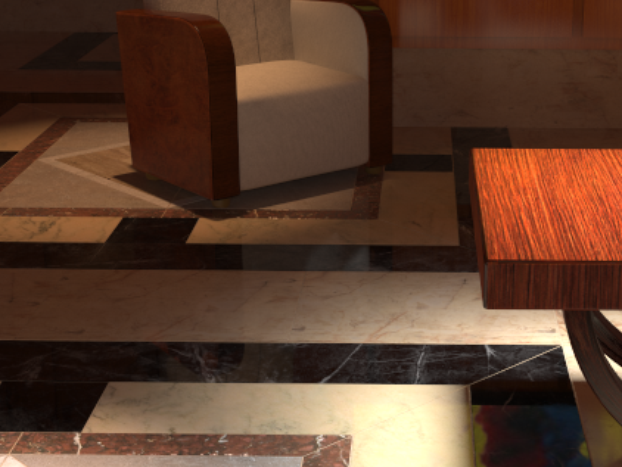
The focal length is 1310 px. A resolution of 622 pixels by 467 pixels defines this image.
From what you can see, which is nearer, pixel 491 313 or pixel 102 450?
pixel 102 450

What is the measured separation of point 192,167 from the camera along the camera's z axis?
13.7 feet

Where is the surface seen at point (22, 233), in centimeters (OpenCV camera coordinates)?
(-85, 0, 398)

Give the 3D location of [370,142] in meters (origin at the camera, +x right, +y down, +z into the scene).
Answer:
(0.20, -0.31, 4.45)

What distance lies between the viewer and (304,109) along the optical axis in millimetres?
4235

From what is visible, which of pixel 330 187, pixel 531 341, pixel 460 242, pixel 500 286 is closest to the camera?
pixel 500 286

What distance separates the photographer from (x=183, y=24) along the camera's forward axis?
4.04 meters

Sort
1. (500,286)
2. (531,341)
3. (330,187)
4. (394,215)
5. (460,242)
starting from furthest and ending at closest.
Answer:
(330,187), (394,215), (460,242), (531,341), (500,286)

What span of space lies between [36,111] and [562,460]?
3541 millimetres

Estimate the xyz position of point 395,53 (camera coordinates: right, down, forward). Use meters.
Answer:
(0.33, -0.71, 5.12)

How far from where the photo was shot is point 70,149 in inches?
194

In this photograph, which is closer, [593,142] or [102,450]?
[102,450]

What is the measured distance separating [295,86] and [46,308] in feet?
4.06

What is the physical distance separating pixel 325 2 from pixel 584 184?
2.18 m

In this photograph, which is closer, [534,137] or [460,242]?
[460,242]

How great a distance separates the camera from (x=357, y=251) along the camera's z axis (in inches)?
148

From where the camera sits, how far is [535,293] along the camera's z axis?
2090 millimetres

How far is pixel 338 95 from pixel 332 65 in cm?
23

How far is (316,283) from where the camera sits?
3.52 metres

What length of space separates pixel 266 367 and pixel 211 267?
0.71 metres

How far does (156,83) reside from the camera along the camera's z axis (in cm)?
425

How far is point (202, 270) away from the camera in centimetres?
364

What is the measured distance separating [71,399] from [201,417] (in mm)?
303
